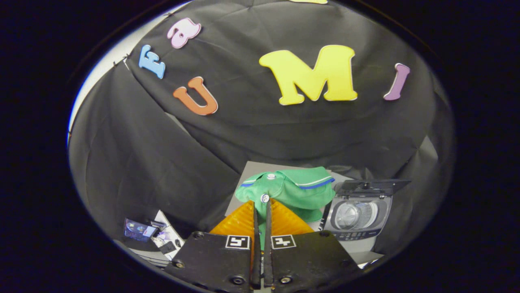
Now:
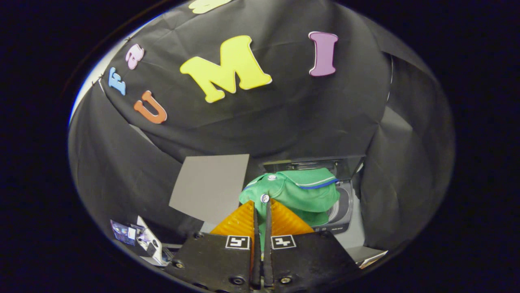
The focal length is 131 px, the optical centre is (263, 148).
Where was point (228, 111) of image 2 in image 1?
[297, 116]
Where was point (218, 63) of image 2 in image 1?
[311, 66]
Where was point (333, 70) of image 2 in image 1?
[398, 96]
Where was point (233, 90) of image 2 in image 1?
[315, 98]
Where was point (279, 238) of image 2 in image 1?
on the gripper
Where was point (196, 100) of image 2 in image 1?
[263, 99]
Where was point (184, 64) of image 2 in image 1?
[267, 55]
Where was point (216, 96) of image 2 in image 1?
[293, 100]
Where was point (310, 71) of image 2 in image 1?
[385, 96]
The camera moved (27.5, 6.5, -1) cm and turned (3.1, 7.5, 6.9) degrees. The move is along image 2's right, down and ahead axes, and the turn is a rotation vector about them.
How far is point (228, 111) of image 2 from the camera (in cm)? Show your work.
Match in image 1: (297, 116)
Lens distortion: too large to triangulate
Estimated depth ≈ 69.4 cm
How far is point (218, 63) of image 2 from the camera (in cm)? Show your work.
Match in image 1: (311, 66)
Lens distortion: too large to triangulate
Estimated depth ≈ 41.5 cm
